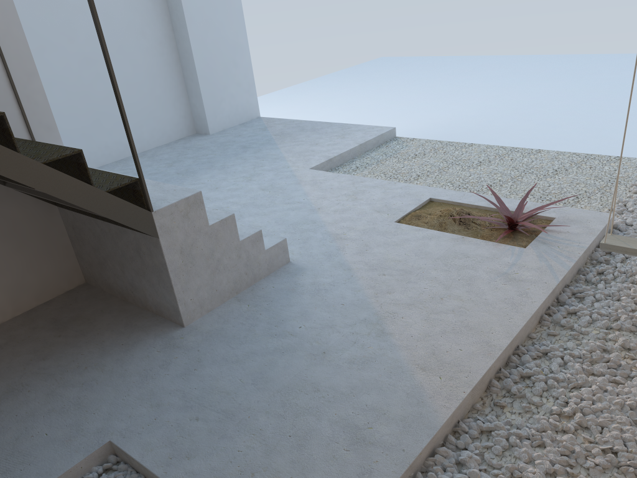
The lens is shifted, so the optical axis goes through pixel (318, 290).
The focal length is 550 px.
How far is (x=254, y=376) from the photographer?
109 inches

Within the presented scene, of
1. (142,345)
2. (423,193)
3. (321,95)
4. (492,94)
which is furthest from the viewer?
(321,95)

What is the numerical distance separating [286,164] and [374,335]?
3365 millimetres

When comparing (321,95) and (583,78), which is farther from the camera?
(321,95)

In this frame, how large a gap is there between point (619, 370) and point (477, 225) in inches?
65.7

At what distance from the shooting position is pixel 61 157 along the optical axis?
8.14 feet

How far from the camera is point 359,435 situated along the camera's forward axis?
91.8 inches

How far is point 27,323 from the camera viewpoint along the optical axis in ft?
11.5

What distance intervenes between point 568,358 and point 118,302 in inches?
107

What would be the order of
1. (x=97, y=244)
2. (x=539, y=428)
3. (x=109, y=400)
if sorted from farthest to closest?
(x=97, y=244) > (x=109, y=400) > (x=539, y=428)

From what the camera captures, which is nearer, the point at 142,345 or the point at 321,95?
the point at 142,345

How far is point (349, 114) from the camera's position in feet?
35.3

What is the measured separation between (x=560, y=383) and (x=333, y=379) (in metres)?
1.08

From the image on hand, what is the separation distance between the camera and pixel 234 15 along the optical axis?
7236mm

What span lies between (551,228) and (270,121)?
4.92m

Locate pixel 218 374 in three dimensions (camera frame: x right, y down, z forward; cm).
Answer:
(-52, 43, 282)

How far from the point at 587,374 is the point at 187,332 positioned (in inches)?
84.3

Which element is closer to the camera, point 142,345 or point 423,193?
point 142,345

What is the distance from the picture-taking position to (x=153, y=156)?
676 centimetres

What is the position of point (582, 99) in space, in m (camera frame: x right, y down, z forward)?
(4.66, -3.37, 9.68)

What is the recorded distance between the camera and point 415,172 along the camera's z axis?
215 inches

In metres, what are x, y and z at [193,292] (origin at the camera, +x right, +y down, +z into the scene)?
(-0.74, 0.01, 3.23)

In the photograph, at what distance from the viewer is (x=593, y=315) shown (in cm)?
301
